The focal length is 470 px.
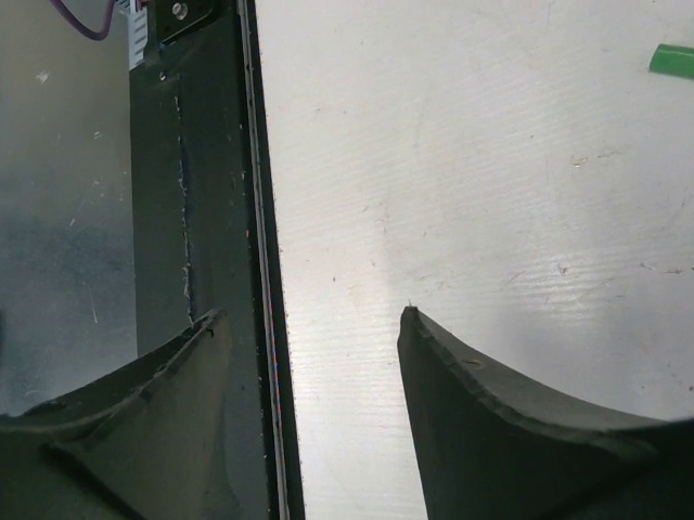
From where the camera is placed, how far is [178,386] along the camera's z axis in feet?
0.297

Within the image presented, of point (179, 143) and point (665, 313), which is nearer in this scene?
point (665, 313)

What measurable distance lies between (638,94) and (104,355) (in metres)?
0.437

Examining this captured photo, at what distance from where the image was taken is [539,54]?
0.845 ft

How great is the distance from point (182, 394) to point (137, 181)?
1.201 ft

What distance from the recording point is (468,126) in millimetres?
273

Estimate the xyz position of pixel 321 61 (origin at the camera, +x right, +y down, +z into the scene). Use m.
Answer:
(-0.018, -0.138, 0.325)

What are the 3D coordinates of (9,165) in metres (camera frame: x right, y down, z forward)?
(-0.402, -0.113, 0.529)

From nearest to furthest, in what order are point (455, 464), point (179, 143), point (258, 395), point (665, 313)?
point (455, 464), point (665, 313), point (258, 395), point (179, 143)

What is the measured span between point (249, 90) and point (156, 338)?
0.215 meters

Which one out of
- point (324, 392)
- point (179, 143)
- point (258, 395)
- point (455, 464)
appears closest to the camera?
point (455, 464)

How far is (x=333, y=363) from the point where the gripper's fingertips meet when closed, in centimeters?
15.8

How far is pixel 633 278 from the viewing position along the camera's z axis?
0.750 feet

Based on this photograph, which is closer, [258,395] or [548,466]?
[548,466]

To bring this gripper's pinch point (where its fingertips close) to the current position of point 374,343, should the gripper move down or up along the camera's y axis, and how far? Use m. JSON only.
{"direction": "down", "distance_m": 0.032}

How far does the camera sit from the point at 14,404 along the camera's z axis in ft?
1.575

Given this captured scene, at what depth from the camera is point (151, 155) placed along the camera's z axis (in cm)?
40.3

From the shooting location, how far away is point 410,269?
28.1 cm

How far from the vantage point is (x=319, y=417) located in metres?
0.301

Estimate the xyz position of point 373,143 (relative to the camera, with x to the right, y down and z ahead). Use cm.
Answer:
(1.6, -7.4, 30.1)

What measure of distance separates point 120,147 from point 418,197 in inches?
11.82

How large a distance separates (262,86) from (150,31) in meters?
0.158

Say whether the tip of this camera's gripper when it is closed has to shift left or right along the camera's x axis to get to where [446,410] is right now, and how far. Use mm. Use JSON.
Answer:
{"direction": "right", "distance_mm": 31}

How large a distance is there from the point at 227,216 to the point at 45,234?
0.262 metres

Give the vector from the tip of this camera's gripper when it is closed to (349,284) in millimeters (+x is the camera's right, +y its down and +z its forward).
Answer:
(12, -4, 151)

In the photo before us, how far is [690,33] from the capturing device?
22.7cm

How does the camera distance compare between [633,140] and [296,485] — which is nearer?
[633,140]
